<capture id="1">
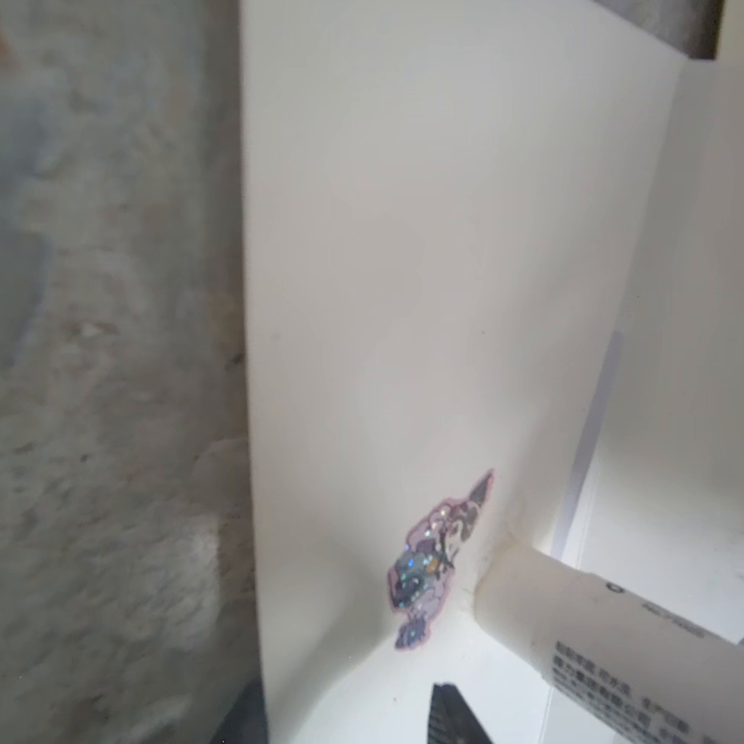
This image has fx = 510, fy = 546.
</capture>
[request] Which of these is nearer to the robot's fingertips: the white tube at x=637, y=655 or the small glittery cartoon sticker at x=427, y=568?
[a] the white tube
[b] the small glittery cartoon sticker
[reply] b
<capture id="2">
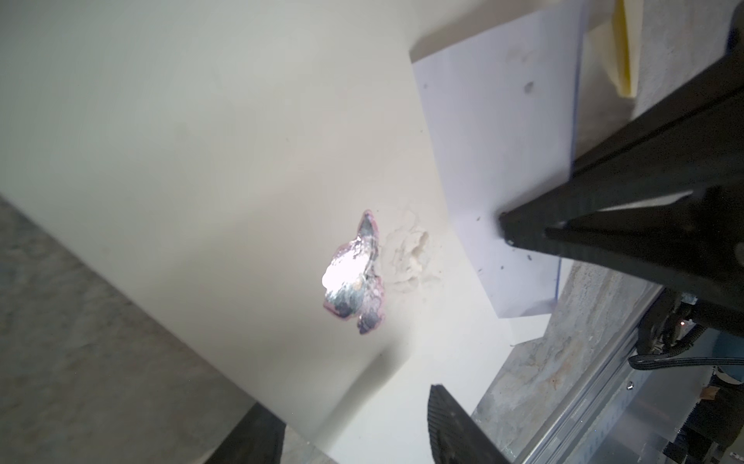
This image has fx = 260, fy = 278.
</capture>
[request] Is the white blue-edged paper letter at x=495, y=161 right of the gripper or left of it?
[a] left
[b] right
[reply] b
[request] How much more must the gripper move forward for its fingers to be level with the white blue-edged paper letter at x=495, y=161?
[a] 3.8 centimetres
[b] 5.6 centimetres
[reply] a
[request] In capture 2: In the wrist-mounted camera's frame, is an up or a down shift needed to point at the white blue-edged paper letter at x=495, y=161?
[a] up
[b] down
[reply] a
